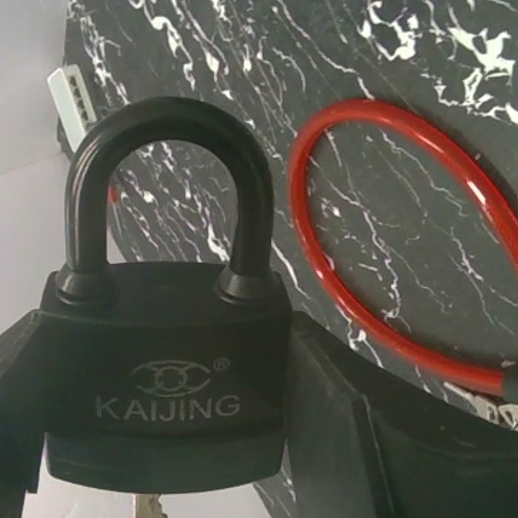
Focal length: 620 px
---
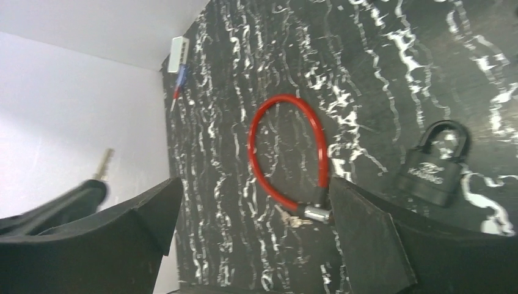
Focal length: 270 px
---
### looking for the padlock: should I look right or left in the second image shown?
Right

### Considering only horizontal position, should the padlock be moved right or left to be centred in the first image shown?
Right

